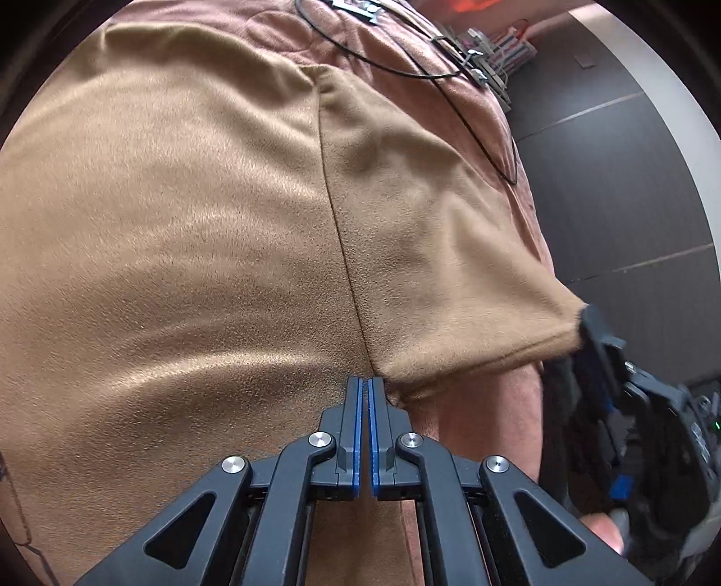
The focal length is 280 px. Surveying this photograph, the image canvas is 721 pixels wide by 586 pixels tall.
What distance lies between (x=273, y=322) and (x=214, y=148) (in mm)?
86

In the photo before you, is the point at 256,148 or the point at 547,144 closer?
the point at 256,148

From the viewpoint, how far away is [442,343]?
0.428 ft

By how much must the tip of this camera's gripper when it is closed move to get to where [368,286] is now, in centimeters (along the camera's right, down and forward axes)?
(0.3, -4.8, 0.5)

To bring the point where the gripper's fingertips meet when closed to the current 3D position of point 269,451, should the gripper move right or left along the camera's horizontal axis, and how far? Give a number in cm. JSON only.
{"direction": "left", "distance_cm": 3.7}

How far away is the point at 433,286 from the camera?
150 millimetres

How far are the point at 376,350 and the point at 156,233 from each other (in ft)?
0.362

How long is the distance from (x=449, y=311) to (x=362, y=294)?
4.8 centimetres

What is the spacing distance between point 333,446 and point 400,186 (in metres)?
0.146

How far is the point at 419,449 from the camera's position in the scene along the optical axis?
7.8 cm

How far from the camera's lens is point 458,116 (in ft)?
0.703

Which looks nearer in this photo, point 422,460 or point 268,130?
point 422,460

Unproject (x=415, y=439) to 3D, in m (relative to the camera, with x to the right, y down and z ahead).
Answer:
(0.017, 0.041, 0.083)

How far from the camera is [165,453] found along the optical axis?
72 mm

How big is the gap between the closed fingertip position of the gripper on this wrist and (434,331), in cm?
4.5

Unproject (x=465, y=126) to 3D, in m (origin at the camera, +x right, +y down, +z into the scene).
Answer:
(0.105, -0.189, 0.222)

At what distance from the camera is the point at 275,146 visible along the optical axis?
117 mm

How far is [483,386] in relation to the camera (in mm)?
186

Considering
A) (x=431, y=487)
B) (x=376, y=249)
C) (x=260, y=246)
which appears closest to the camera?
(x=431, y=487)

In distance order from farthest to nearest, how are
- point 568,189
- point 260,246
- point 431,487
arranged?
point 568,189, point 260,246, point 431,487

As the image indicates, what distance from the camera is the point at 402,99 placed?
18.3 centimetres

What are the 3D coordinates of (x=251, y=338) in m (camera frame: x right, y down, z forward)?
(-0.043, 0.010, 0.102)

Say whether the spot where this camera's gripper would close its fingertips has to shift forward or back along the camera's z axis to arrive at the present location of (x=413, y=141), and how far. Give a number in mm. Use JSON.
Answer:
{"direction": "forward", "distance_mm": 32}

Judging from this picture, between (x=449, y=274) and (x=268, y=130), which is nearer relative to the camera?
(x=268, y=130)

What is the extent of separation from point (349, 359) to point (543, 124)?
1.478 metres

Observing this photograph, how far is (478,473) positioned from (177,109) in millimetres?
199

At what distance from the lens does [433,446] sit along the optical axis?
0.258ft
